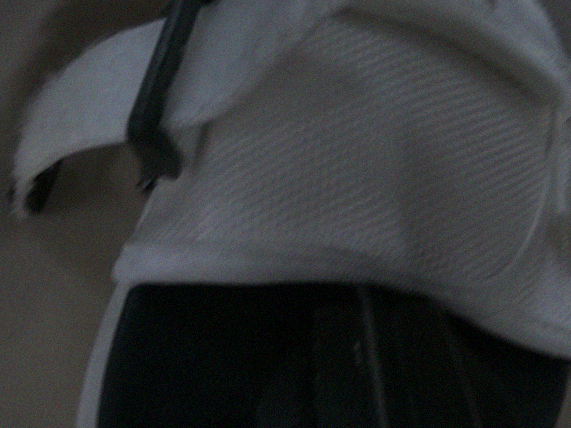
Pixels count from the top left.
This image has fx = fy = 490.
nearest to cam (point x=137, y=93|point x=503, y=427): point x=503, y=427
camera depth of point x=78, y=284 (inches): 4.5
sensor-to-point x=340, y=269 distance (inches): 2.8
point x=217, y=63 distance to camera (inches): 3.0
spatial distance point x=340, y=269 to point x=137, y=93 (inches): 1.6
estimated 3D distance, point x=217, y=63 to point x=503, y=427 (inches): 2.5
